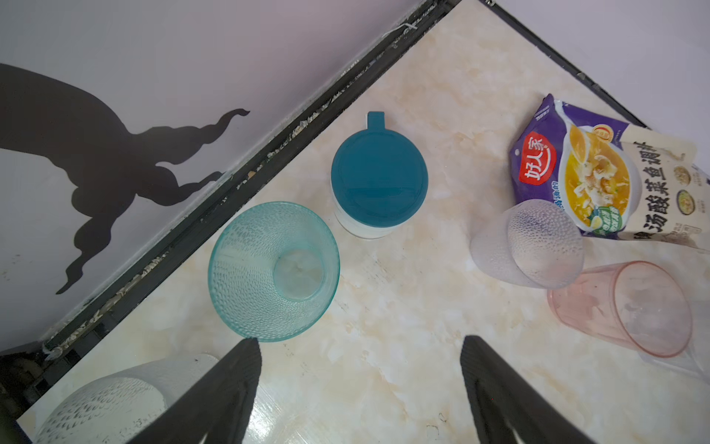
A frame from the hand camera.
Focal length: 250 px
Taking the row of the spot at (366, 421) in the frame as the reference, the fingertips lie above it.
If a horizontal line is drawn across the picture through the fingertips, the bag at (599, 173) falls above it.
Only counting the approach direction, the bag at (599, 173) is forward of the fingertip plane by 0.237 meters.
